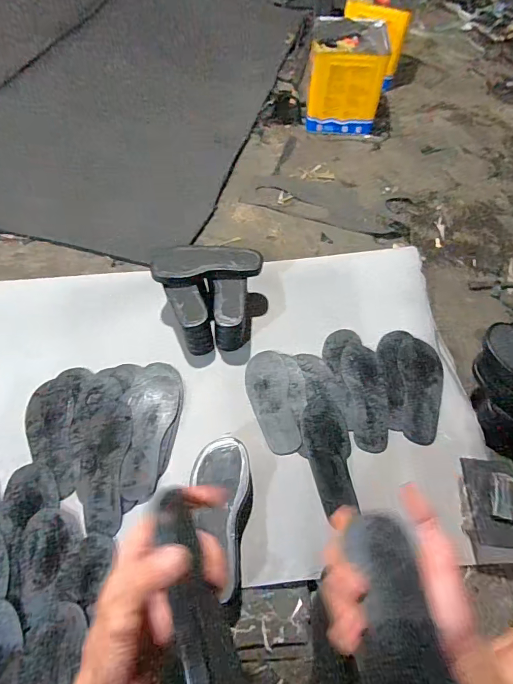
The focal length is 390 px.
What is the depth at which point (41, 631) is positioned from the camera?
611 millimetres

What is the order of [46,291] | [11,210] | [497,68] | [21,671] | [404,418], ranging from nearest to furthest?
[21,671] < [404,418] < [46,291] < [11,210] < [497,68]

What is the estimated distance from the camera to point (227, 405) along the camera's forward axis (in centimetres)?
82.1

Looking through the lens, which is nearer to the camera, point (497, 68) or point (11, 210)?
point (11, 210)

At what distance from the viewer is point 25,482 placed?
73.5cm

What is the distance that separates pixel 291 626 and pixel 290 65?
5.965ft

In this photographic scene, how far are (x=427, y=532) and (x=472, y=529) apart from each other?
40.1 cm

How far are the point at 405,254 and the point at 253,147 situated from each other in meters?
0.67

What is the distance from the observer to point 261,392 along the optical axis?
2.733ft

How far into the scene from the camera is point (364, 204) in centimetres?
115.5

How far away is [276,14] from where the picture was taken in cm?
196.9

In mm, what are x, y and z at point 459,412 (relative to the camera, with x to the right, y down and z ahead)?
(425, 148, 816)

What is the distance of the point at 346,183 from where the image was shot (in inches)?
46.68

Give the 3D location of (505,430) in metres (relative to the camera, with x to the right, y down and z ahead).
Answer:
(0.481, 0.171, 0.753)

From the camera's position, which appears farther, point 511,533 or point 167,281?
point 167,281

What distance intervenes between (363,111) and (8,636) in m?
1.60

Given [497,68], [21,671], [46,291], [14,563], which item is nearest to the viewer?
[21,671]

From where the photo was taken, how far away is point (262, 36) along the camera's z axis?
203.6 cm

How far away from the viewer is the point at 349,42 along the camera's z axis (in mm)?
1160

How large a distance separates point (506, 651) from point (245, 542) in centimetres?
37.8

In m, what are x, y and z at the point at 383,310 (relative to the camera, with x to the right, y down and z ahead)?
(0.319, -0.080, 0.981)

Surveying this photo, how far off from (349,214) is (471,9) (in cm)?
161.6

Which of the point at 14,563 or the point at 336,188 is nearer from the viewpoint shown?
the point at 14,563
